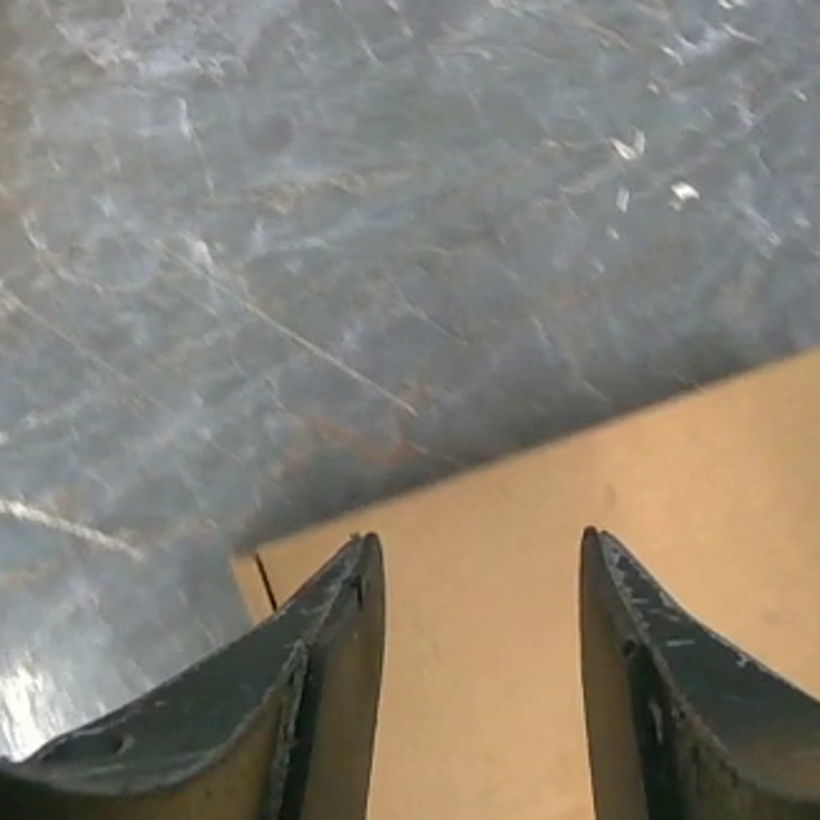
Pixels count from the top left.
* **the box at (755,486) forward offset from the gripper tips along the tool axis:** 8.3 centimetres.
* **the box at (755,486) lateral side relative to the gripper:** Right.
